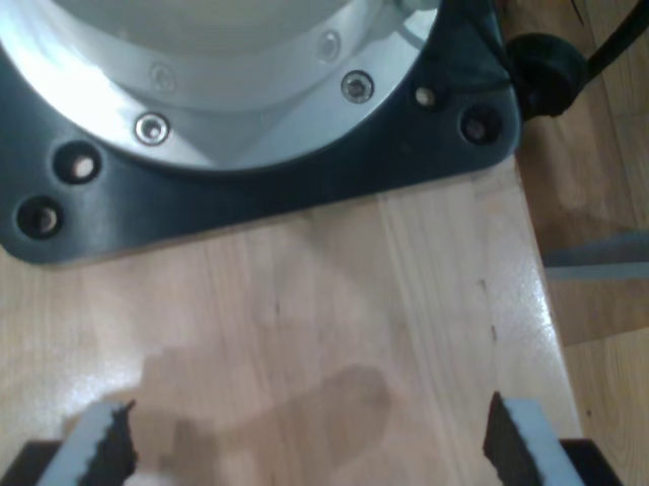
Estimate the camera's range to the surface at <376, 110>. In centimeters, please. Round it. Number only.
16
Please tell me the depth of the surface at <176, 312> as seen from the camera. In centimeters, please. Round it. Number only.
17
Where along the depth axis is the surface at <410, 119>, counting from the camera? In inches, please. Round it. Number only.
6
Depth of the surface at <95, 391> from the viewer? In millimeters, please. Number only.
169
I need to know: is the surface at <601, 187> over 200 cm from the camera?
nope
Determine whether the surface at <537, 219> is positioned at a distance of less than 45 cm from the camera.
nope
